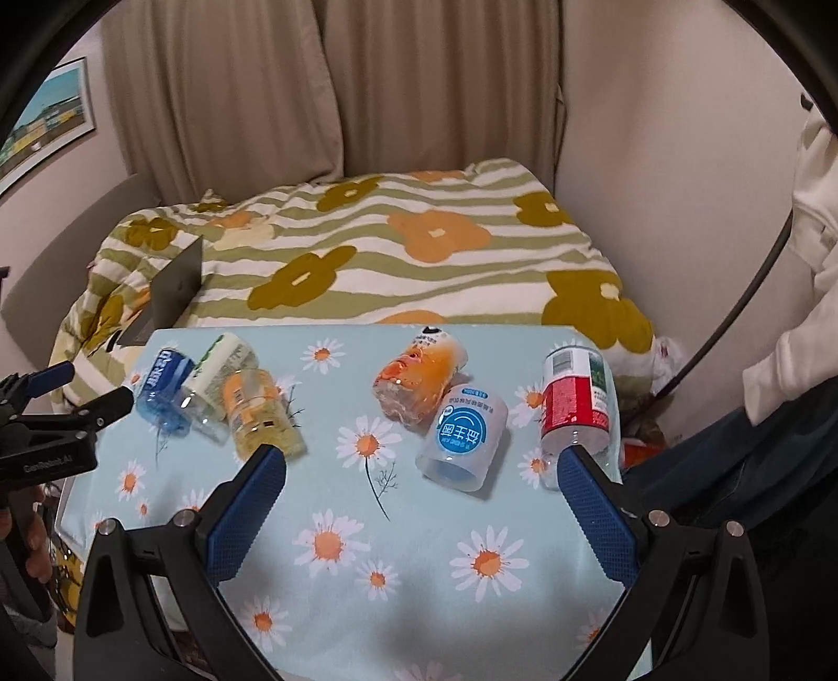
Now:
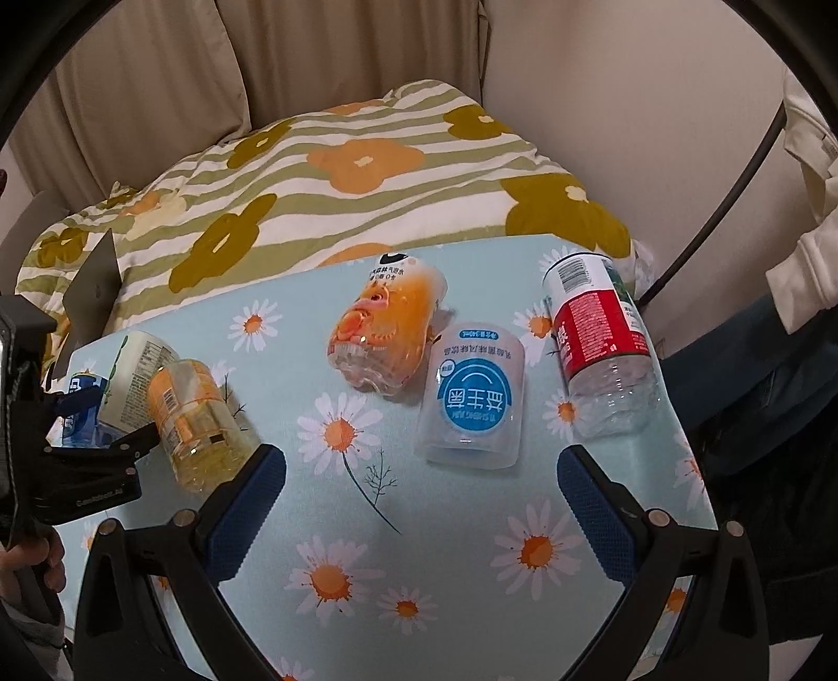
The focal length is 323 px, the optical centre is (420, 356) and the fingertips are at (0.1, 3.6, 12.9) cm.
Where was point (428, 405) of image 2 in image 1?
[430, 433]
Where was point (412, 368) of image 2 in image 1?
[427, 408]
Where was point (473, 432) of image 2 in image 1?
[452, 453]
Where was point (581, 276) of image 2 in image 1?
[566, 364]
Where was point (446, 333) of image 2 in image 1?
[454, 389]
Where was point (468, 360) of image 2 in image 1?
[462, 408]
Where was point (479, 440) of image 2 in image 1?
[454, 459]
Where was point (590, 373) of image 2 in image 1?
[554, 436]
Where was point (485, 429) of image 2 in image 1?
[460, 452]
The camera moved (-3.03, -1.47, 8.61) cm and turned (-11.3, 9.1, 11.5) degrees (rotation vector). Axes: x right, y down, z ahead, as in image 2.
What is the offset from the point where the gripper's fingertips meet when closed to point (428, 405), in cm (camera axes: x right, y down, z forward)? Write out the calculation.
In image 1: (430, 433)
Lens distortion: small
Corrected for the turn = (430, 433) rotated by (11.3, -9.1, -11.5) degrees = (388, 370)
Disparity in x = 388 - 428 = -40 px
Pixels from centre = 388 - 420 = -32 px
Depth = (focal length * move right - pixels from centre * move ahead) / disparity = (323 * (-3.03) - (-32) * 8.61) / (-40) = (-978.69 - (-275.52)) / (-40) = -703.17 / (-40) = 17.6 cm
Right of the camera = (x - centre x) * depth / focal length = (428 - 420) * 17.6 / 323 = 0.4 cm
Down from the camera = (y - centre y) * depth / focal length = (405 - 356) * 17.6 / 323 = 2.7 cm
Offset = (right, down, depth) - fingertips = (0.4, 2.7, 17.6) - (0.1, 3.6, 12.9) = (0.3, -0.9, 4.7) cm
Would closing now pinch that exact spot? no
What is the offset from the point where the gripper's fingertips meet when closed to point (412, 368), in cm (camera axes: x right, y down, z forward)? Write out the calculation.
In image 1: (427, 408)
Lens distortion: small
Corrected for the turn = (427, 408) rotated by (11.3, -9.1, -11.5) degrees = (380, 347)
Disparity in x = 380 - 412 = -32 px
Pixels from centre = 380 - 420 = -40 px
Depth = (focal length * move right - pixels from centre * move ahead) / disparity = (323 * (-3.03) - (-40) * 8.61) / (-32) = (-978.69 - (-344.4)) / (-32) = -634.29 / (-32) = 19.8 cm
Right of the camera = (x - centre x) * depth / focal length = (412 - 420) * 19.8 / 323 = -0.5 cm
Down from the camera = (y - centre y) * depth / focal length = (368 - 356) * 19.8 / 323 = 0.7 cm
Offset = (right, down, depth) - fingertips = (-0.5, 0.7, 19.8) - (0.1, 3.6, 12.9) = (-0.6, -2.9, 6.9) cm
Would closing now pinch that exact spot? no
